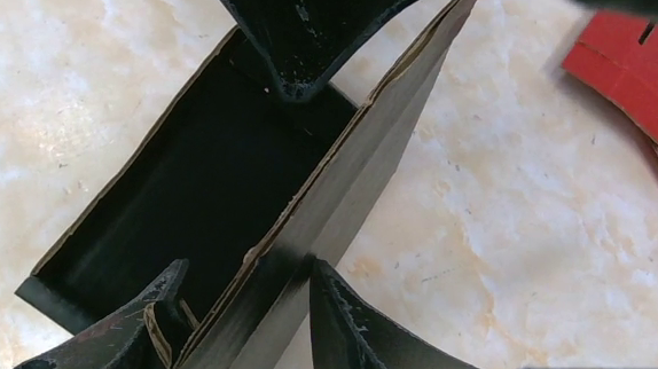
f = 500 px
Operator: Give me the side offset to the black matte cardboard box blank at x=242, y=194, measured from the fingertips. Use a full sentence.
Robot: The lateral offset of the black matte cardboard box blank at x=242, y=194 from the gripper fingertips is 0.6 centimetres to the left.
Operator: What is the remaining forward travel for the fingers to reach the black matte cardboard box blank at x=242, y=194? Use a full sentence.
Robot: The remaining forward travel before the fingers are even with the black matte cardboard box blank at x=242, y=194 is 6.1 centimetres.
